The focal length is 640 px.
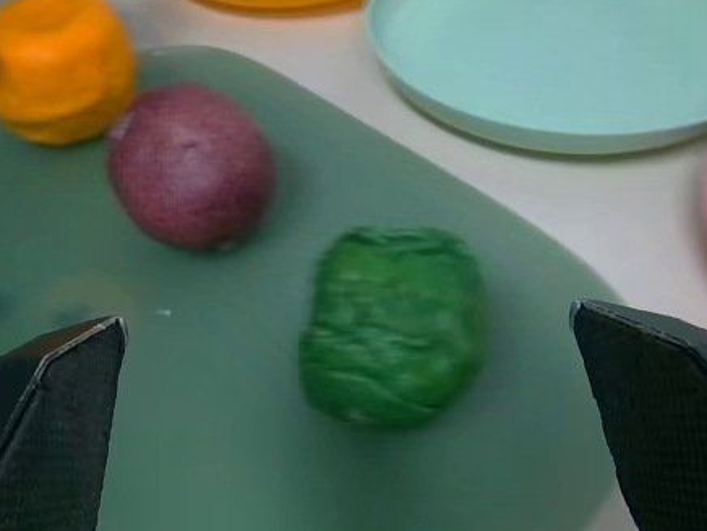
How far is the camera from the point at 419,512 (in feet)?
0.584

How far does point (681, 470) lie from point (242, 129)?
182mm

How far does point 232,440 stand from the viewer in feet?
0.633

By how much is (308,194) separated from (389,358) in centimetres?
11.8

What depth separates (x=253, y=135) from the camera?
229mm

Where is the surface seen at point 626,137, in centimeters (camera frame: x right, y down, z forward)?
(10.9, -5.1, 26.9)

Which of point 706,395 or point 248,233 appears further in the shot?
point 248,233

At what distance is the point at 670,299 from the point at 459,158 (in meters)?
0.104

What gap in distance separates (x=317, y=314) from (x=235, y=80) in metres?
0.195

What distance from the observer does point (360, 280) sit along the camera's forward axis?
7.03 inches

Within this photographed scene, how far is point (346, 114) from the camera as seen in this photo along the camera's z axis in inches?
12.25

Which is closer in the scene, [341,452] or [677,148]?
[341,452]

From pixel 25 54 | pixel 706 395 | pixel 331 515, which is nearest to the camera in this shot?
pixel 706 395

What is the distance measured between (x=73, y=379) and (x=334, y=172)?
21.3cm

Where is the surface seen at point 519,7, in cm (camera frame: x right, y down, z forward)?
(9.1, -14.2, 36.8)

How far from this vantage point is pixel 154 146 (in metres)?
0.212

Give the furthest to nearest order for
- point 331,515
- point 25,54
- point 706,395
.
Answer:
1. point 25,54
2. point 331,515
3. point 706,395

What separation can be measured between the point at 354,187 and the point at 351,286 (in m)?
0.102

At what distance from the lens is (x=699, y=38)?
331mm

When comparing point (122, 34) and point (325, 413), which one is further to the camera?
point (122, 34)

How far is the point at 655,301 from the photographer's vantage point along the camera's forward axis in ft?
0.755

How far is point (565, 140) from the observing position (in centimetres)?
27.5

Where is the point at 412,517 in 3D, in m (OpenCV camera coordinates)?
(0.016, 0.070, 0.177)
